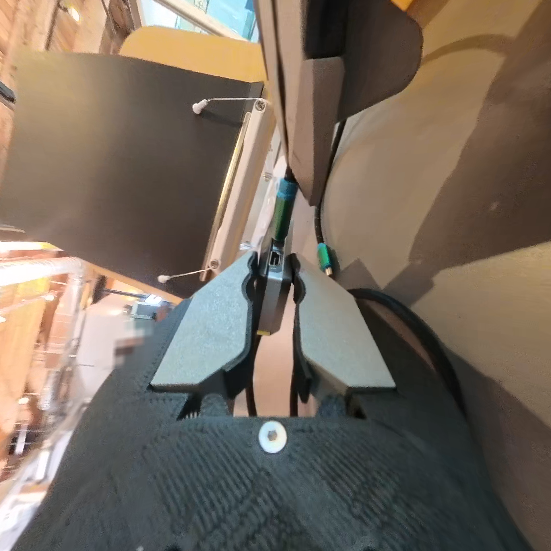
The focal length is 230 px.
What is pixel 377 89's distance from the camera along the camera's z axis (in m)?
0.10

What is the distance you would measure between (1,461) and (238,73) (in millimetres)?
7262

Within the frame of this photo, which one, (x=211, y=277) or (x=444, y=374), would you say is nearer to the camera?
(x=444, y=374)

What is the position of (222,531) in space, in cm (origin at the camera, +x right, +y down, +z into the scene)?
(-0.9, 4.2, 3.8)

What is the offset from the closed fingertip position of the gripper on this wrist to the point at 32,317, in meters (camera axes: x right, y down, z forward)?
(-4.343, 0.771, 3.981)

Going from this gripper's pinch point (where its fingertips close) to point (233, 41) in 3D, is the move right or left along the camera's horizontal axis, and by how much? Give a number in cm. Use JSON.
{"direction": "left", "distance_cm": 5.0}

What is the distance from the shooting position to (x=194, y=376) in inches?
2.59

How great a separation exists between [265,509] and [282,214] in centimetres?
11.7

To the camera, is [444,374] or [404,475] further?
[444,374]

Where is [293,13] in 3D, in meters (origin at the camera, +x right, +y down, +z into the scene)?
(0.006, -0.086, 0.076)

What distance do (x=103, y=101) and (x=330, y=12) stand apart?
403 millimetres

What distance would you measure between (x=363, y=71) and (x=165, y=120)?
0.996ft

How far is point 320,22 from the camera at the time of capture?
0.239 ft

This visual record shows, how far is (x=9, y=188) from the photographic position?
40.5 cm

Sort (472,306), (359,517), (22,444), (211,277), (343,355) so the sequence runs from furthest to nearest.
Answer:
(22,444), (211,277), (472,306), (343,355), (359,517)

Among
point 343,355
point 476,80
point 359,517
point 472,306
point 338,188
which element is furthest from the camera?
point 338,188

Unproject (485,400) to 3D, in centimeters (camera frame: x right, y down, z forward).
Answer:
(8.7, 5.1, 9.5)

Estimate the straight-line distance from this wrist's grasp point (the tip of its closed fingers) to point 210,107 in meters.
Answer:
0.25

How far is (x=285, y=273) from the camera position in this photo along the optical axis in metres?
0.12

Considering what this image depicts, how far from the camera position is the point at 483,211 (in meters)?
0.11

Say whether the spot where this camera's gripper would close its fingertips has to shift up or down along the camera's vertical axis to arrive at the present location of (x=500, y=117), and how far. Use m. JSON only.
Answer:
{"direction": "up", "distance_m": 0.064}

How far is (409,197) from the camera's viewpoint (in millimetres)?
155

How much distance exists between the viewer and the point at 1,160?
9.451ft

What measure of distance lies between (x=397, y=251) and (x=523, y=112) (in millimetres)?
83

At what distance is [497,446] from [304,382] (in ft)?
0.28

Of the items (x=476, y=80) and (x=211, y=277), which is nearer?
(x=476, y=80)

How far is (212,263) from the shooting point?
0.948 feet
